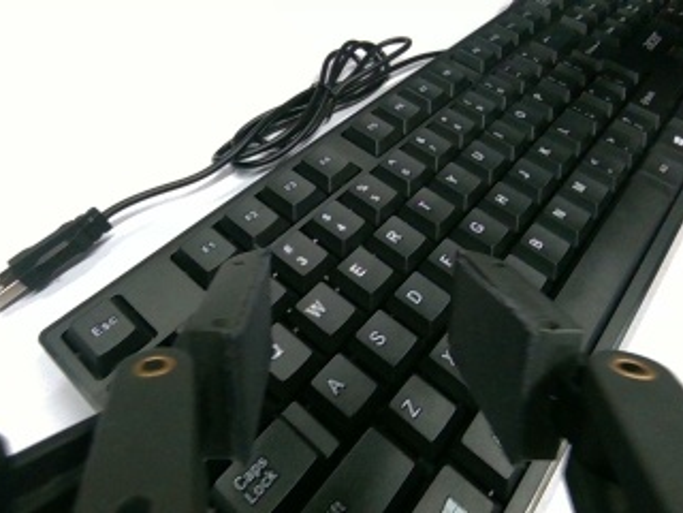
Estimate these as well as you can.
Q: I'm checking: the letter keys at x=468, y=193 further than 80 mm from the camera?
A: Yes.
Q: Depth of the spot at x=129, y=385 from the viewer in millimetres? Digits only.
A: 63
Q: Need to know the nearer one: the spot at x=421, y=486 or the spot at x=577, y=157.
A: spot at x=421, y=486
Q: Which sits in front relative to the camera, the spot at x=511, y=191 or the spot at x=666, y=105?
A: spot at x=511, y=191
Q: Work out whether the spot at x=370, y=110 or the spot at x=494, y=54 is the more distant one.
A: spot at x=494, y=54
